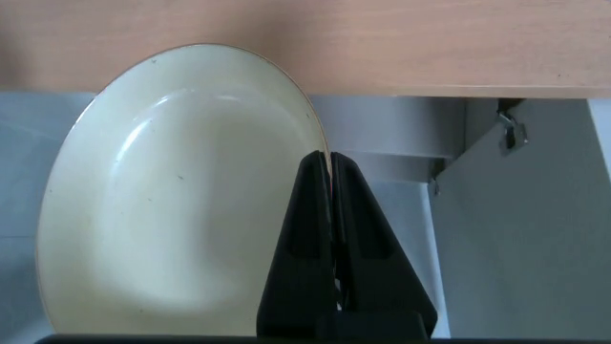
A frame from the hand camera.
**Question:** Check if the spot at pixel column 330, row 109 is closer to camera than the plate located at column 181, row 191. Answer yes or no.
**Answer:** no

**Question:** Check if the spot at pixel column 303, row 106 is closer to camera than the spot at pixel column 178, row 112. Answer yes or no.
**Answer:** yes

**Question:** Under 30 centimeters from the camera, the spot at pixel column 294, row 90? Answer yes or no.
**Answer:** yes

**Question:** what is distance of the spot at pixel column 210, row 226 to the camera
In centimeters, please.
**Answer:** 17.9

**Question:** Checking: how far is the spot at pixel column 66, row 273 from my camera right now? In centimeters, please.
**Answer:** 16.4

**Question:** camera to the spot at pixel column 284, row 159 distance pls
In centimeters, please.
**Answer:** 17.3

**Question:** How far do you reckon the spot at pixel column 178, row 112 is from the plate located at column 181, row 191? In centimeters, please.
**Answer:** 4.9

